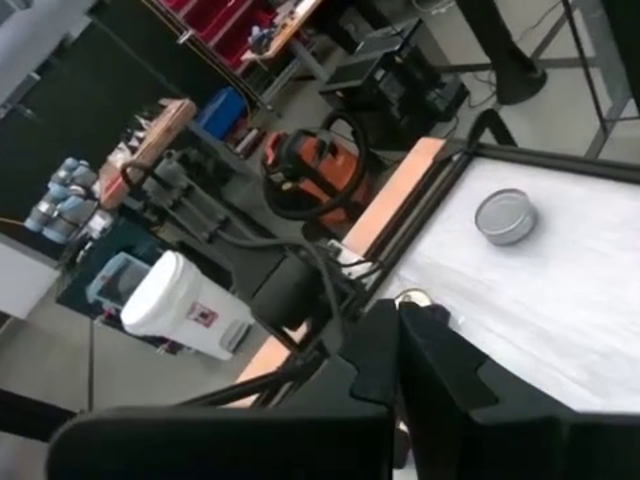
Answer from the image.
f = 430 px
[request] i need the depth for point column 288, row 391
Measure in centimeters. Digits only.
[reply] 77.2
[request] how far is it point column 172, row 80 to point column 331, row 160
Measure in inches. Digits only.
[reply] 101.7
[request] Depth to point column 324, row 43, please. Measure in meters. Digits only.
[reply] 3.753
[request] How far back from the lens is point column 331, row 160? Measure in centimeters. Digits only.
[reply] 231.8
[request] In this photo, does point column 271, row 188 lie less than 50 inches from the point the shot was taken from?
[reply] No.
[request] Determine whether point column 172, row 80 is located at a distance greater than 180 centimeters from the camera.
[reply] Yes.
